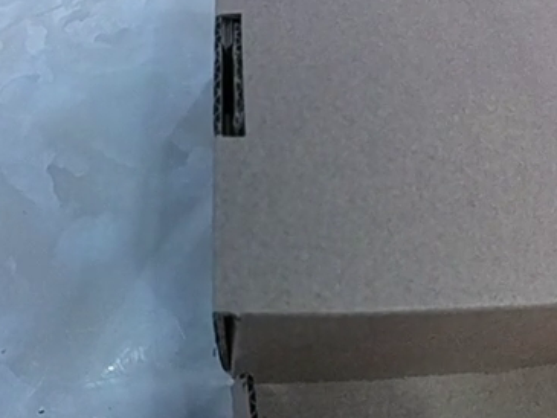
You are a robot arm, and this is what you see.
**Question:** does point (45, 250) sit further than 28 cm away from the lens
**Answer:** no

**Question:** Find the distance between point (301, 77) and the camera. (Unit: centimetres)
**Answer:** Somewhere near 9.8 cm.

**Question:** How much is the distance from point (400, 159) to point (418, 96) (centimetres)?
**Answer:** The distance is about 1.6 cm.

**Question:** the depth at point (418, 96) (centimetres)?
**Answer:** It's roughly 10.0 cm from the lens.

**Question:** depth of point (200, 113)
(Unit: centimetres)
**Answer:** Depth: 15.4 cm.

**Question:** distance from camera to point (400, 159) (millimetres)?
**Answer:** Around 93 mm.

